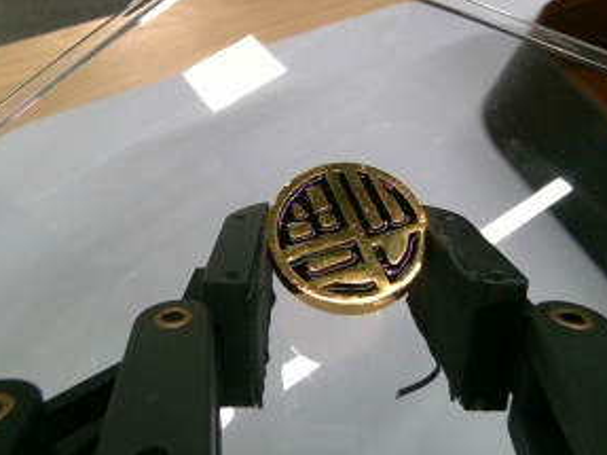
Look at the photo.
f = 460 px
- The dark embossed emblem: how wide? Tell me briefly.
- About 31 mm across.
